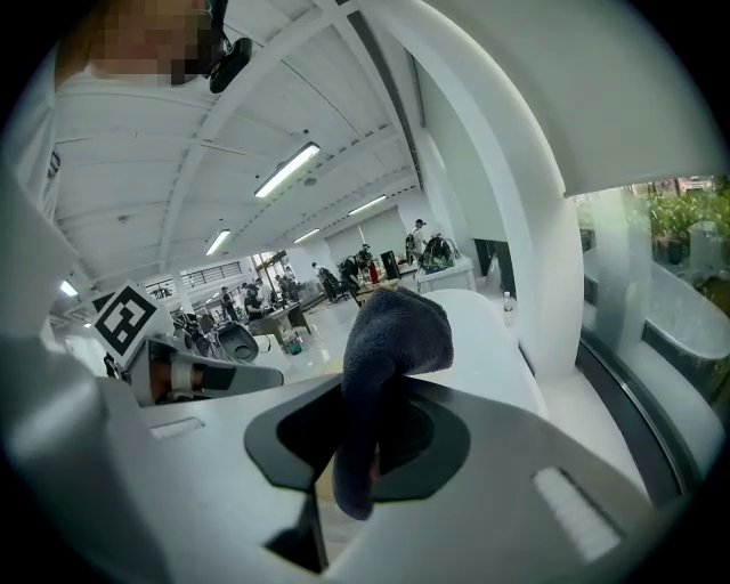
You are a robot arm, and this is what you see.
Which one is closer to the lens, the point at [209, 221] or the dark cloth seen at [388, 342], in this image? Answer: dark cloth seen at [388, 342]
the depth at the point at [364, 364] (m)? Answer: 0.08
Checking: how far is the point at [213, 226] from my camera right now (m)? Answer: 2.74
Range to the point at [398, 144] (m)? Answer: 2.51
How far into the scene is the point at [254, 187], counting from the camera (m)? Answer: 2.30
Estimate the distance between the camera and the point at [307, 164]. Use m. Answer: 2.34
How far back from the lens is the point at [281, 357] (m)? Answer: 2.31
